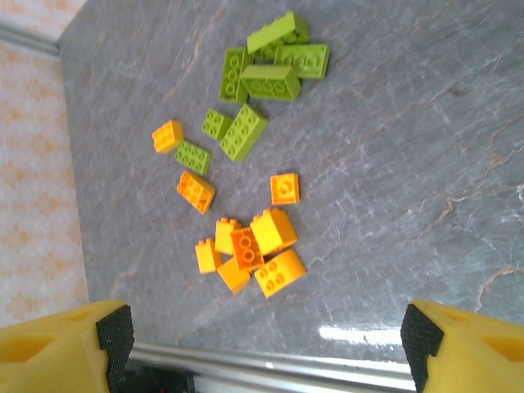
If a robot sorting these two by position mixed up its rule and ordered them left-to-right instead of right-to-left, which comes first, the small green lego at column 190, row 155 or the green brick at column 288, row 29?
the small green lego
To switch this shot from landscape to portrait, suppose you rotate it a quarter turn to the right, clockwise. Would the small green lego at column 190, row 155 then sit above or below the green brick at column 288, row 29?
above
